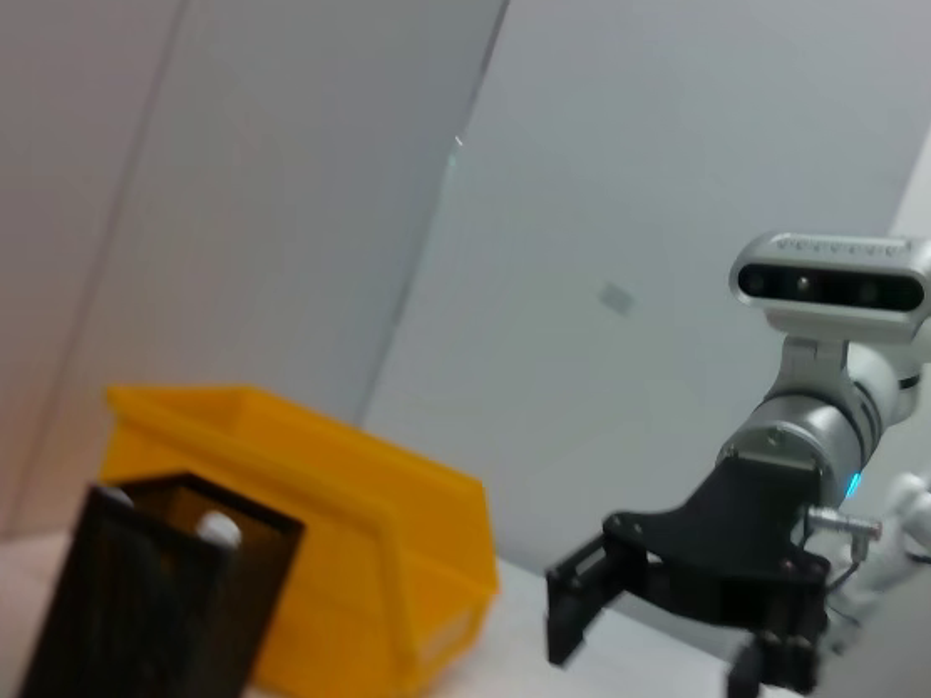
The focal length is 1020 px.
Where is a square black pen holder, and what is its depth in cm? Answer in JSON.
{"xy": [158, 620], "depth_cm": 41.6}
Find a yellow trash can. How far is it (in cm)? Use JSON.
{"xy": [392, 586], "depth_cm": 51.8}
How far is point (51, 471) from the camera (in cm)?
62.8
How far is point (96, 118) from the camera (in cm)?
56.0
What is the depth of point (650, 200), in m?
0.934
